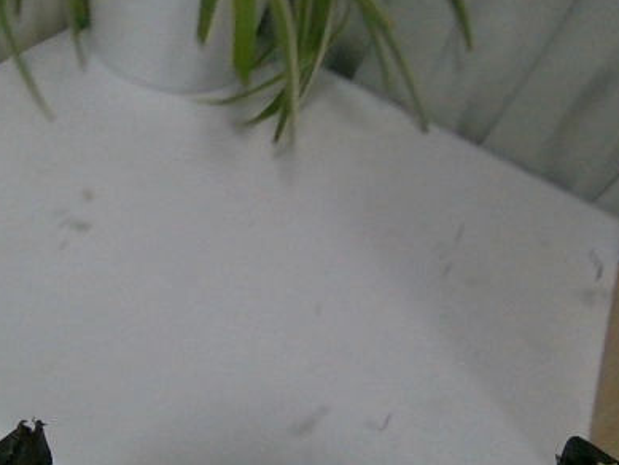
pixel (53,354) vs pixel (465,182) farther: pixel (465,182)
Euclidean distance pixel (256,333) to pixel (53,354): 12.8 centimetres
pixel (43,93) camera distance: 50.9 centimetres
